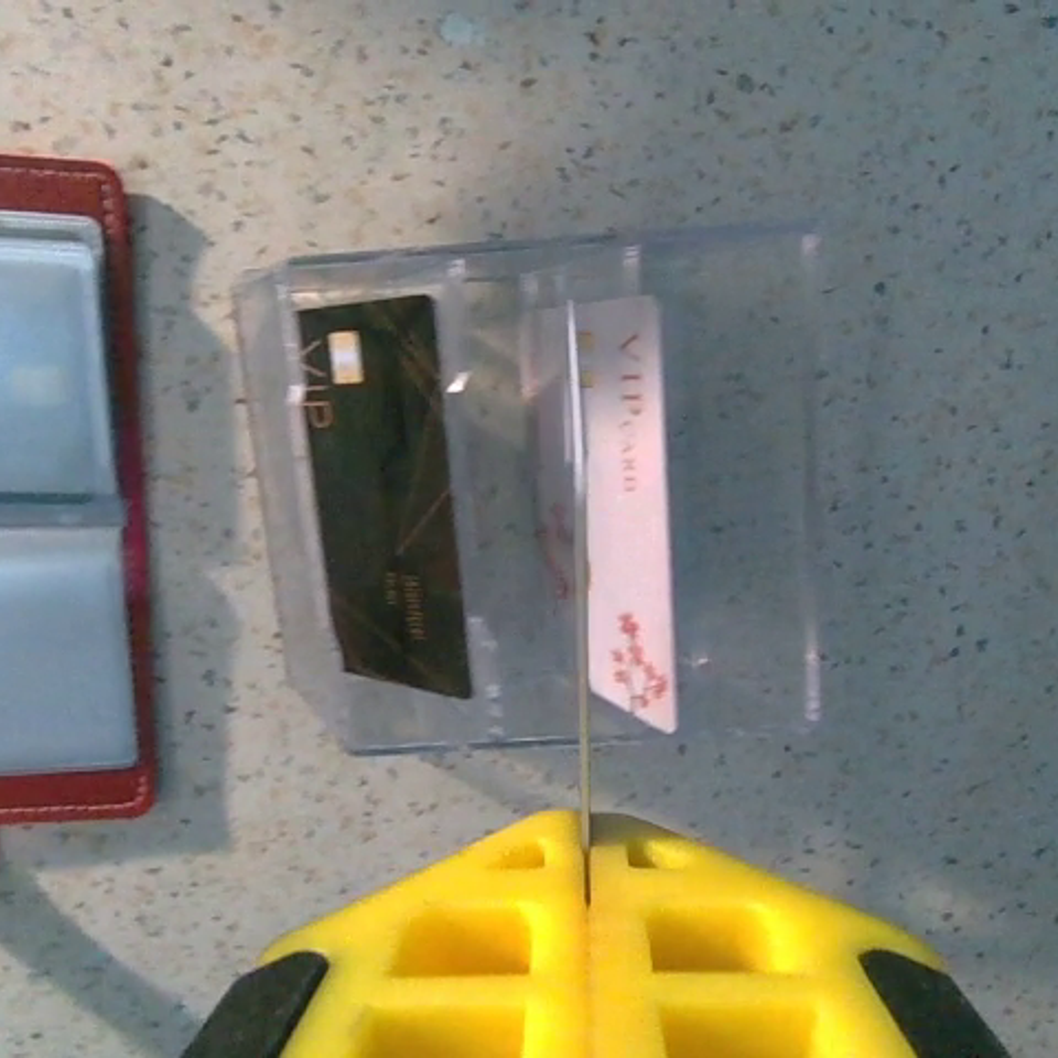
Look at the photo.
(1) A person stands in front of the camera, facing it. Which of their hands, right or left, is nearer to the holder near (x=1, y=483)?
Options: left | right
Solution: right
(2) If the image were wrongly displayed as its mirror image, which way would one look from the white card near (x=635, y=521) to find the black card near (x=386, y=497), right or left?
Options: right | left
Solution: right
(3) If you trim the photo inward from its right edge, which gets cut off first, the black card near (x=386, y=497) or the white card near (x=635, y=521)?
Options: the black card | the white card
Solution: the white card
